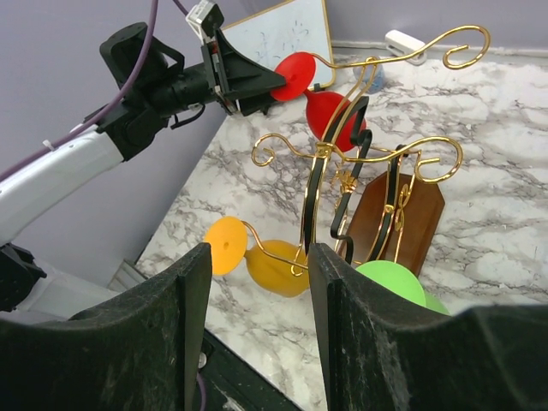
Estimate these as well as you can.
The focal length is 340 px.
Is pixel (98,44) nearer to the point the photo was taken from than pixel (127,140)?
no
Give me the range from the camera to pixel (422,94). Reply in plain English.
26.1 inches, roughly.
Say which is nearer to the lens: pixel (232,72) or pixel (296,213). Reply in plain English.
Pixel (232,72) is closer to the camera.
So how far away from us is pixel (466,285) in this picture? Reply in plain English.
About 19.5 inches from the camera.
